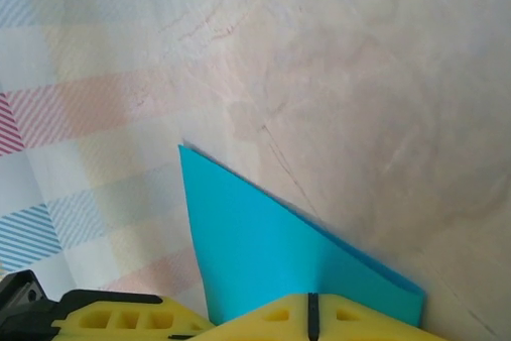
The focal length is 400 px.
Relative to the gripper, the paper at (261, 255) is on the left.
